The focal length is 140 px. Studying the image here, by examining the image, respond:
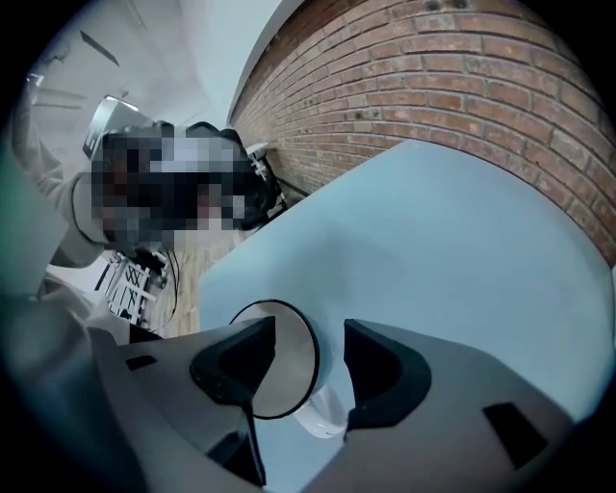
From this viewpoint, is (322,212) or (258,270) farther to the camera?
(322,212)

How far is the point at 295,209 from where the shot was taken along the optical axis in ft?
1.083

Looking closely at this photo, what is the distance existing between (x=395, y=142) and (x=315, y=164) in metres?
0.765

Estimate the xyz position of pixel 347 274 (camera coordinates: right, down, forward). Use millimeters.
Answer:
(56, 35, 201)

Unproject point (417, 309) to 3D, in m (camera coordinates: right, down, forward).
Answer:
(0.130, 0.071, 0.143)

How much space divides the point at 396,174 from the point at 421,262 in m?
0.236

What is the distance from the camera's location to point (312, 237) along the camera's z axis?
26.2 centimetres

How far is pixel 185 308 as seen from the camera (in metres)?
1.346

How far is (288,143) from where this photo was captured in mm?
1225

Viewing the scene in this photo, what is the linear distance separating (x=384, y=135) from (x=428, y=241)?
0.562 meters

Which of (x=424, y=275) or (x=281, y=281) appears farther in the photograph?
(x=281, y=281)

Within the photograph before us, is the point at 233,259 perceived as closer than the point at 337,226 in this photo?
No

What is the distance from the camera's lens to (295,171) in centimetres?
155.6

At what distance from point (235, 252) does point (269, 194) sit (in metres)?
0.845

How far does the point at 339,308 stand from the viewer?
178 millimetres

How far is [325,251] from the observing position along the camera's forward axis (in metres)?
0.235

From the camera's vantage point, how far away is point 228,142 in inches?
25.65
